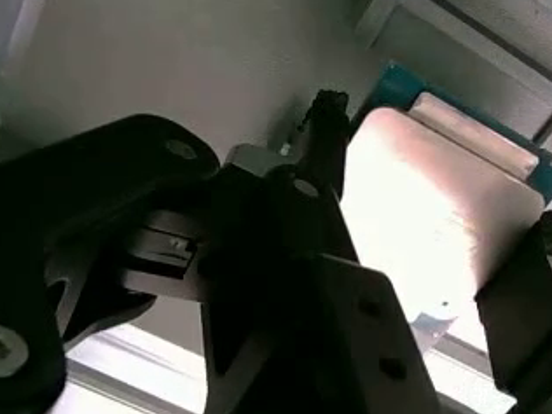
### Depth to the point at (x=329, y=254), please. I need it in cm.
The camera is 9.6 cm from the point at (x=329, y=254).

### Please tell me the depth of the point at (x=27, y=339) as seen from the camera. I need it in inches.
I'd say 2.8 in.

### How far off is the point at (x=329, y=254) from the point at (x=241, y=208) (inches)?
That's roughly 0.8 in.

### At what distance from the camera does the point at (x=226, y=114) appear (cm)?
Maybe 18.8 cm.

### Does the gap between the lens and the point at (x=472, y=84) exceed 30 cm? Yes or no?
no

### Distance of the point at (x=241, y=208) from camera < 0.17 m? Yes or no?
yes

